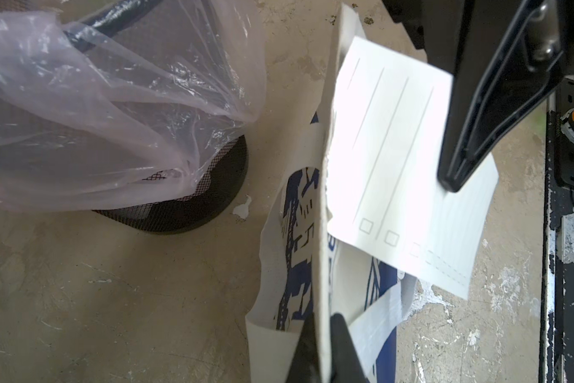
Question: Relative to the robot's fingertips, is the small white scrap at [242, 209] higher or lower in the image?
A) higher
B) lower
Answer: A)

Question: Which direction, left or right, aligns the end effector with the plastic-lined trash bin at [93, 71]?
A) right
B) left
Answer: B)

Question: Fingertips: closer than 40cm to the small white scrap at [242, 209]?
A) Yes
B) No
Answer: A)

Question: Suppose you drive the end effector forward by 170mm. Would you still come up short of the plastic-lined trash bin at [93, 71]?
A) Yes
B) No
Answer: B)

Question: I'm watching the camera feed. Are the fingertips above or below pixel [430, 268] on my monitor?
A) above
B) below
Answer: B)

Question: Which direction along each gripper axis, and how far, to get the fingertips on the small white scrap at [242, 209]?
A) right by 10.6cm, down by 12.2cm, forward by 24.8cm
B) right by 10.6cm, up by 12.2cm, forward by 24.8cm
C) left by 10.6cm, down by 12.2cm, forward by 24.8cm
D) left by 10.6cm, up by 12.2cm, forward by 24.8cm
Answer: C)

